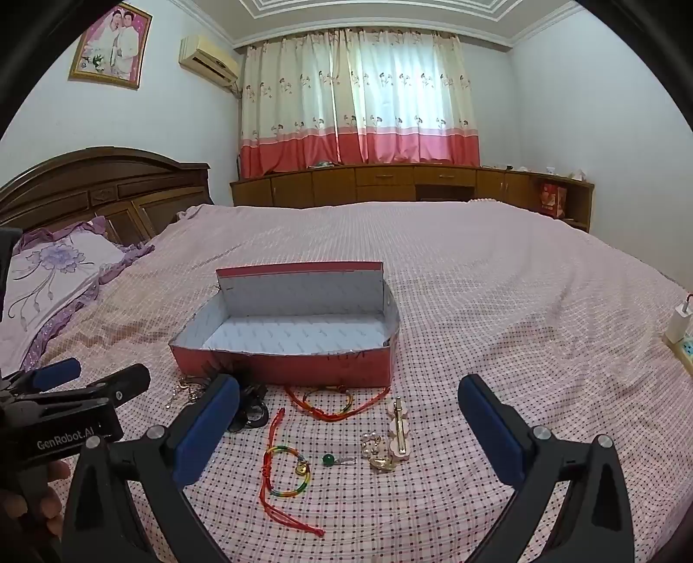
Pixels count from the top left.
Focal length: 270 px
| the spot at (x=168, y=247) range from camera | 0.759 m |
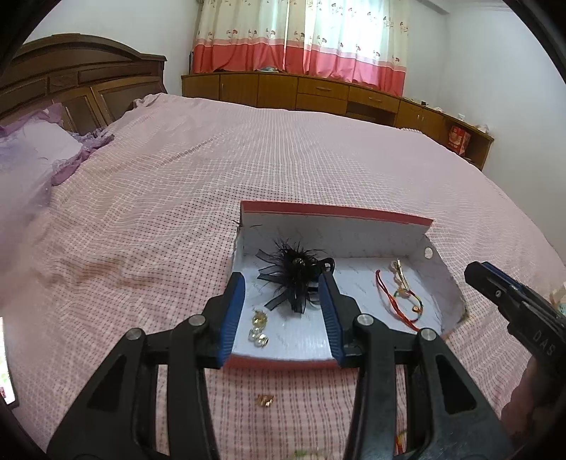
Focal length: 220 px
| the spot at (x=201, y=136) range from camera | 0.622 m |
